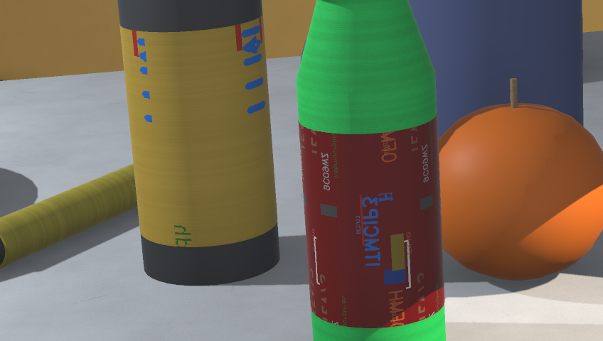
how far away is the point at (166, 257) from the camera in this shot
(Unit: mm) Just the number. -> 541
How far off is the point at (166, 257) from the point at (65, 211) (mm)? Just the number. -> 69
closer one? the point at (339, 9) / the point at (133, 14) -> point at (339, 9)
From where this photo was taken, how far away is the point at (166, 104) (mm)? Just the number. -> 522
